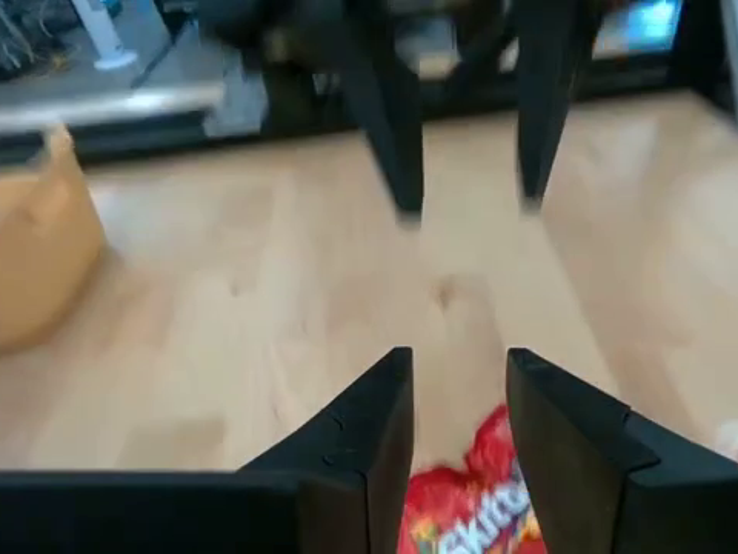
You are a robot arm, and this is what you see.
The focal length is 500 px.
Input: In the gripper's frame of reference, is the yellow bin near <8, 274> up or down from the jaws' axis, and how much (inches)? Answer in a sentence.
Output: Shift 1.2 inches down.
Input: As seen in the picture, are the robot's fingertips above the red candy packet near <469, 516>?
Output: Yes.
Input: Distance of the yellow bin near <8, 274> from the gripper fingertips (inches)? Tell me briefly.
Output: 11.1 inches.
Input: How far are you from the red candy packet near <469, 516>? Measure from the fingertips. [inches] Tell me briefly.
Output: My estimate: 4.0 inches.
